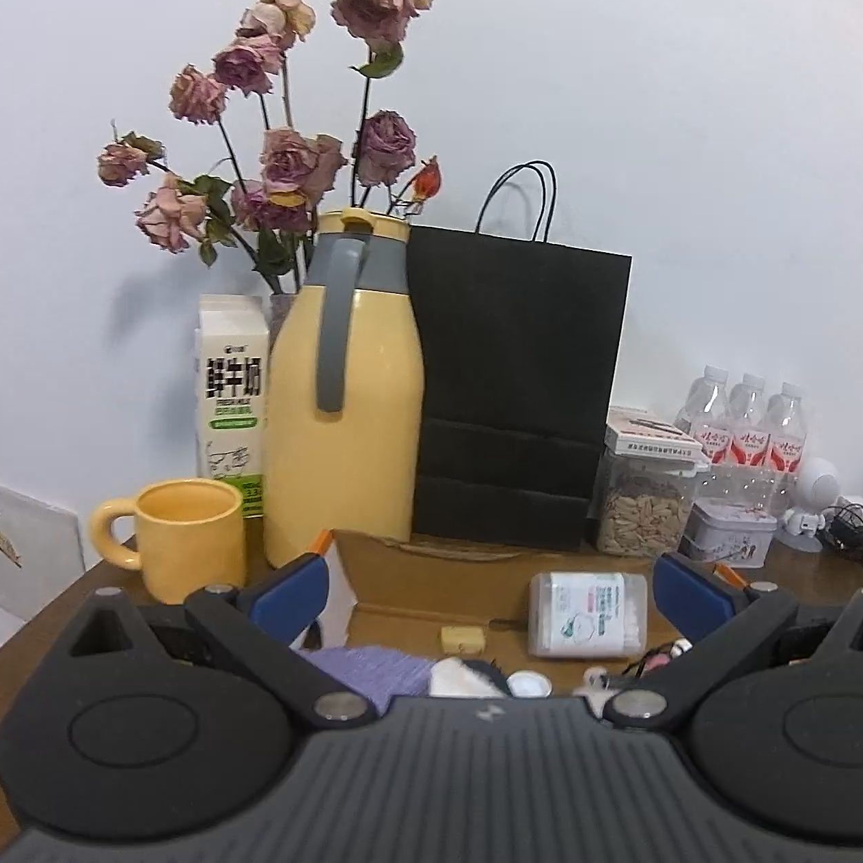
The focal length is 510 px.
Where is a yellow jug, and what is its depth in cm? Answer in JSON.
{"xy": [344, 392], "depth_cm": 36.5}
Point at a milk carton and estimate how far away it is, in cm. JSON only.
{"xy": [230, 367], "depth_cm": 45.8}
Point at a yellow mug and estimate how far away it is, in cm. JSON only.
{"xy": [188, 525], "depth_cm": 32.1}
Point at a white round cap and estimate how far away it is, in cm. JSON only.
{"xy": [530, 685], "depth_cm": 31.2}
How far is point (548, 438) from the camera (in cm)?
53.8
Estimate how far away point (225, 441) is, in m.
0.471
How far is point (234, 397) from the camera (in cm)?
46.7
